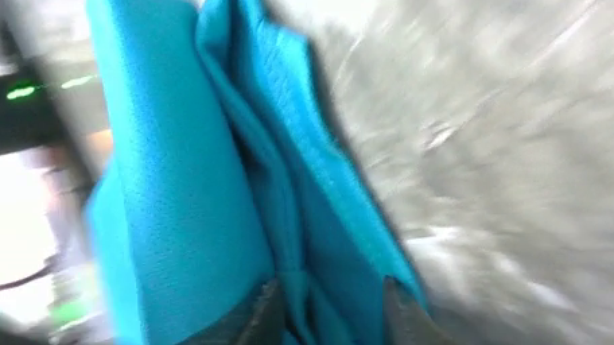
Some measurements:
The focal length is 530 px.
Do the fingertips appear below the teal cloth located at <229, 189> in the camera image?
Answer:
yes
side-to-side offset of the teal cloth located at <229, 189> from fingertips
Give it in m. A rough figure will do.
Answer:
0.03 meters to the left
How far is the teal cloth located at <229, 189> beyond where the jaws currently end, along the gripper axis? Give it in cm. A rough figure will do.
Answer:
roughly 2 centimeters
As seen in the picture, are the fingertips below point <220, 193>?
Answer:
yes
